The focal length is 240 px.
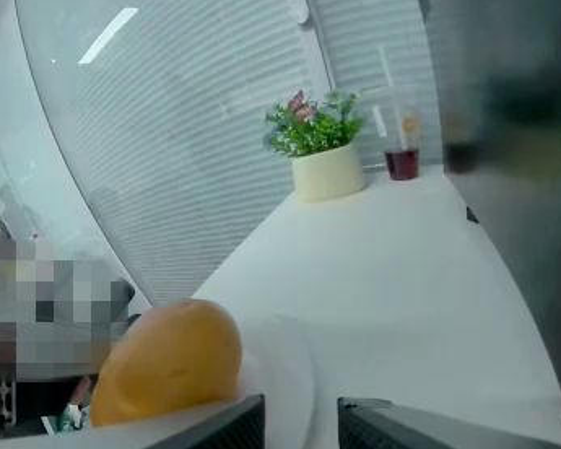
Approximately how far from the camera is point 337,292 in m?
0.19

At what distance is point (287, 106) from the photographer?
0.39 metres

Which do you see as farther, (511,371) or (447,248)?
(447,248)

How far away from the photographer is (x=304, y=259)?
251 mm

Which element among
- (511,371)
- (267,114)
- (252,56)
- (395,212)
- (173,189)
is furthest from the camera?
(173,189)

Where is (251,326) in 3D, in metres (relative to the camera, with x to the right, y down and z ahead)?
(-0.024, 0.078, 0.179)

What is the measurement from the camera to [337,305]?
6.84 inches

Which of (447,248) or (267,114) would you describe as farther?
(267,114)

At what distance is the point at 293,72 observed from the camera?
48.9 cm

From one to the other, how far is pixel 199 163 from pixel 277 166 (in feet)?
0.77

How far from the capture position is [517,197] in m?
0.10

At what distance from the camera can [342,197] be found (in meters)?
0.40

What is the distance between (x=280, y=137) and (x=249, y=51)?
0.805 ft

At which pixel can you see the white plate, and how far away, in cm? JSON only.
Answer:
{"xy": [282, 370], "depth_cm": 13.3}

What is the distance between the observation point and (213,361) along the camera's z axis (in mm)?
94

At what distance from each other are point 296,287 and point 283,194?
1.436 ft

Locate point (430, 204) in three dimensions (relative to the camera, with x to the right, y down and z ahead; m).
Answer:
(0.188, -0.032, 0.283)

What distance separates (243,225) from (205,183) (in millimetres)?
162
